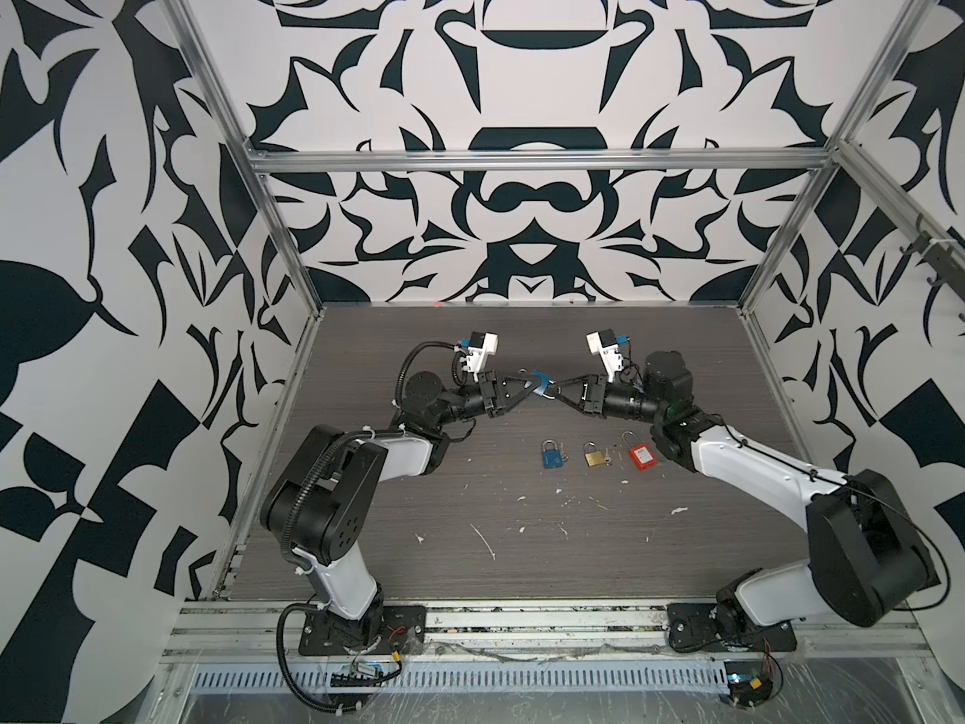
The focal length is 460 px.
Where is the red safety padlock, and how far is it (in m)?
(642, 461), 0.936 m
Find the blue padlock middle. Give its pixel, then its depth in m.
(553, 458), 0.950 m
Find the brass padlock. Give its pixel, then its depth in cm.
(593, 457), 96.5 cm
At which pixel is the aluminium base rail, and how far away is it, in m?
(472, 628), 0.766 m
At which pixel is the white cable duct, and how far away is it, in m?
(651, 674), 0.723 m
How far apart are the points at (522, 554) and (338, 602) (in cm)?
34.6
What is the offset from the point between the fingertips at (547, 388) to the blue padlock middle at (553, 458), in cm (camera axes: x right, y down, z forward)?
2.5, 15.8, 16.9
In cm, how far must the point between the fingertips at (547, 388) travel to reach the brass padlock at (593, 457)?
26.7
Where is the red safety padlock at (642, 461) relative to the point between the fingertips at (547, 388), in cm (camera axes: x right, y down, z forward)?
20.5, 16.1, 15.4
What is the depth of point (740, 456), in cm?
56.8
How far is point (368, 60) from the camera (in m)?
0.82
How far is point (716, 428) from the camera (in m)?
0.64
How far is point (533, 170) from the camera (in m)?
0.99
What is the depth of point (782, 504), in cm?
51.6
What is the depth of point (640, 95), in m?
0.88
